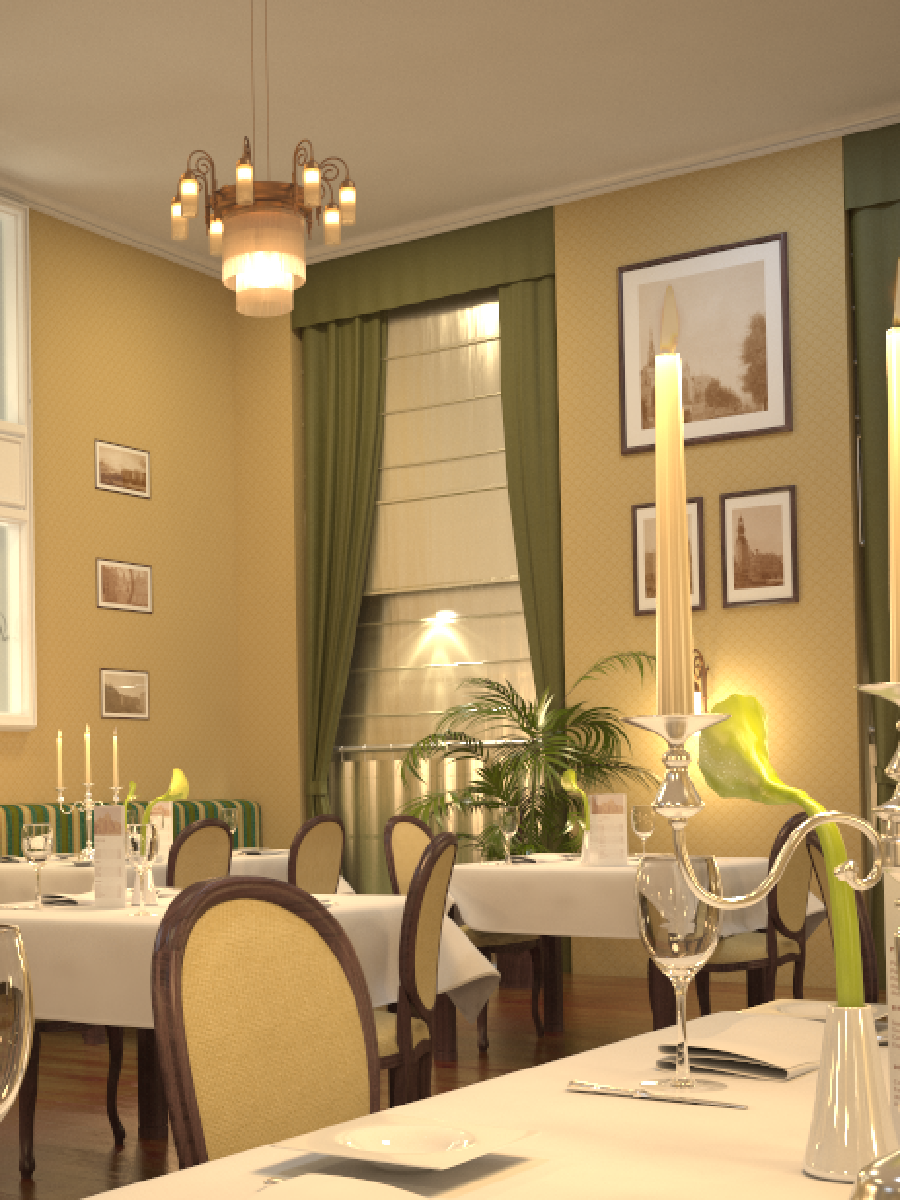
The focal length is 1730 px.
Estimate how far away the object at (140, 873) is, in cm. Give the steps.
Endpoints: (139, 824), (137, 910)
Physical size ≈ 21.8 cm
Size in pixels = √((139 − 137)² + (910 − 824)²) = 86 px
Distance = focal length × physical size / size in pixels = 1730 × 21.8 / 86 = 438.5 cm
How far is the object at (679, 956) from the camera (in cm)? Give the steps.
Endpoints: (675, 856), (675, 1089)
Physical size ≈ 23.4 cm
Size in pixels = 1089 − 856 = 233 px
Distance = focal length × physical size / size in pixels = 1730 × 23.4 / 233 = 173.7 cm
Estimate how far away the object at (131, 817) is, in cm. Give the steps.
Endpoints: (128, 782), (136, 852)
Physical size ≈ 34.2 cm
Size in pixels = √((136 − 128)² + (852 − 782)²) = 70 px
Distance = focal length × physical size / size in pixels = 1730 × 34.2 / 70 = 845.2 cm
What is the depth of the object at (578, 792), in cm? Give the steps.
Endpoints: (568, 771), (589, 862)
Physical size ≈ 37.6 cm
Size in pixels = √((589 − 568)² + (862 − 771)²) = 93 px
Distance = focal length × physical size / size in pixels = 1730 × 37.6 / 93 = 699.4 cm
